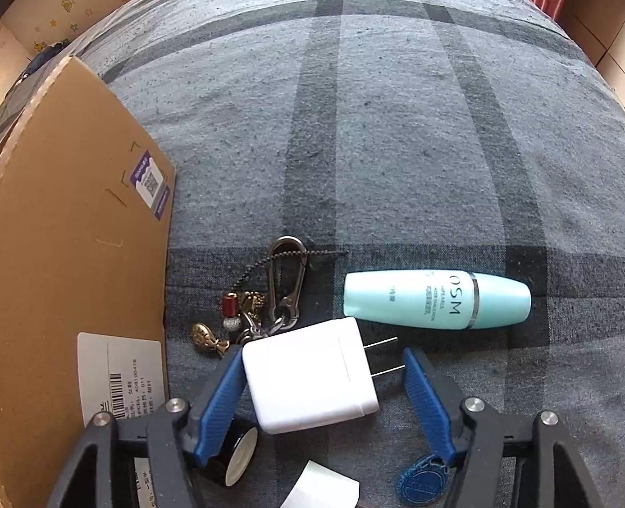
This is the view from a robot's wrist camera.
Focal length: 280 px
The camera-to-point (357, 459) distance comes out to 10.4 cm.
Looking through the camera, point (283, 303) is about 13.2 cm away.
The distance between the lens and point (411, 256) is 12.7 cm.
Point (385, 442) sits 10.4 cm from the camera.
